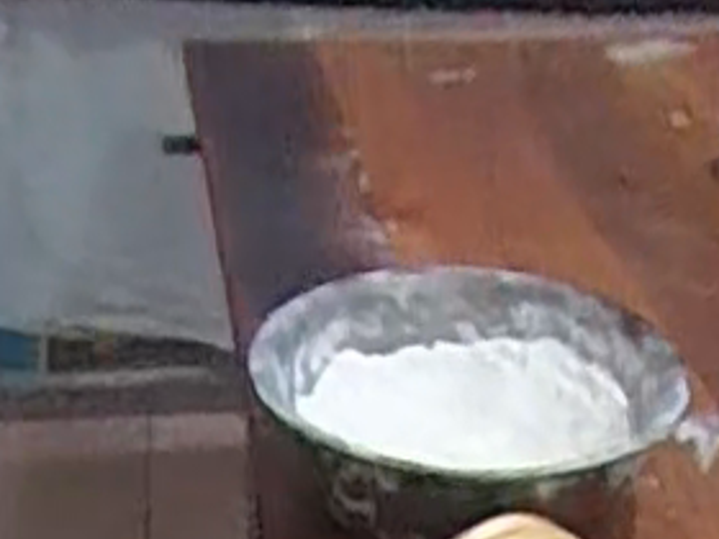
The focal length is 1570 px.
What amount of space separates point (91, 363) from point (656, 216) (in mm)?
1241

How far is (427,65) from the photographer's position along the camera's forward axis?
5.962 feet

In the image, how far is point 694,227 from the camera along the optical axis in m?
1.277

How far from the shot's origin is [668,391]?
0.807 m

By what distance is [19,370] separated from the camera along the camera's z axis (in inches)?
94.88

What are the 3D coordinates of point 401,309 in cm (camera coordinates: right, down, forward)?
(2.6, 2.4, 95.6)

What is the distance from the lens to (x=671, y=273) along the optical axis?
125.6 cm

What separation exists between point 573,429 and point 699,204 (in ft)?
1.433

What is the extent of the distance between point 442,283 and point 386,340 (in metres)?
0.050

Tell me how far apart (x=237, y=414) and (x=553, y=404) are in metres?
1.421

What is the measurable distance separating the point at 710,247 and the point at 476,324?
37.4 cm

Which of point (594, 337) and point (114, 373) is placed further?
point (114, 373)

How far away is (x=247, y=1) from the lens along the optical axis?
2.165m

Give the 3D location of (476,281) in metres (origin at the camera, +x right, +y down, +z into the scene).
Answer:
(0.071, 0.007, 0.951)

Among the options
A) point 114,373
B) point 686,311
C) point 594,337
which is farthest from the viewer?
point 114,373

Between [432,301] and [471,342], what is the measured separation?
0.040 m

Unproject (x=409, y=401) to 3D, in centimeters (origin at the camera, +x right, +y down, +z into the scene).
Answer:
(3.0, 7.9, 93.9)

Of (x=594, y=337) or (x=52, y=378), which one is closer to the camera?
(x=594, y=337)

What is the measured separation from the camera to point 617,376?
89.7cm

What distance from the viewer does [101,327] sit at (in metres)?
2.252

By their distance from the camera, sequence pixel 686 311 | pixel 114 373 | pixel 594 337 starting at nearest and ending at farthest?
1. pixel 594 337
2. pixel 686 311
3. pixel 114 373

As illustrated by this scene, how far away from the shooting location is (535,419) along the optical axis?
2.976 feet

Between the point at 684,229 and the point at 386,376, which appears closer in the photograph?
the point at 386,376
